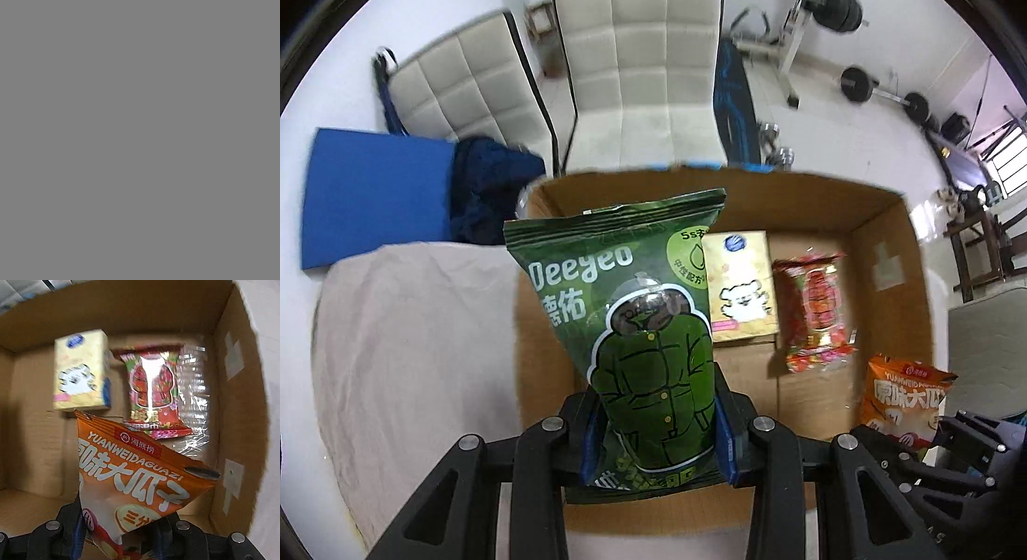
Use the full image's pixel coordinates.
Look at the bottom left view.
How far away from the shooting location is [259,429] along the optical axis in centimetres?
11.8

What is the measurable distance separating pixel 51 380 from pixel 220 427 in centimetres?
23.1

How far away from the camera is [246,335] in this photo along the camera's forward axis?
0.128m

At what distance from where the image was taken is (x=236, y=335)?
0.147m

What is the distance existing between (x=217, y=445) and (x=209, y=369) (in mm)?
94

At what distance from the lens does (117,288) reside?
15.0 centimetres

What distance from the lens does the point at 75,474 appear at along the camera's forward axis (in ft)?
0.755

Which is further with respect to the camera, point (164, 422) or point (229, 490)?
point (164, 422)

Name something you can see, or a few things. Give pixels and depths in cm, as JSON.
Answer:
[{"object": "red snack packet", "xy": [154, 389], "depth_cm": 19.3}, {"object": "yellow tissue pack", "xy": [80, 374], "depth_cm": 19.5}, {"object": "orange seed bag", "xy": [137, 475], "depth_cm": 7.4}]

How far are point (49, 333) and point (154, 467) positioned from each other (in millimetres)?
241

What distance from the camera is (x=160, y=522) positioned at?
74 mm

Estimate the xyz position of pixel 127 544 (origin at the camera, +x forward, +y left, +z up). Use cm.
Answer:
(7.5, 0.5, -5.8)

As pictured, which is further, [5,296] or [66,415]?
[5,296]

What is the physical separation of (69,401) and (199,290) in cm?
18.2

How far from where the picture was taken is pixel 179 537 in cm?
6.7

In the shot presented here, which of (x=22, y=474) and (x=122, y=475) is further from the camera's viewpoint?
(x=22, y=474)

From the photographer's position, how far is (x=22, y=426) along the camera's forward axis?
0.246 metres

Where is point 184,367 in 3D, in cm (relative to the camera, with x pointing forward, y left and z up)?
(22.2, -5.6, 6.5)
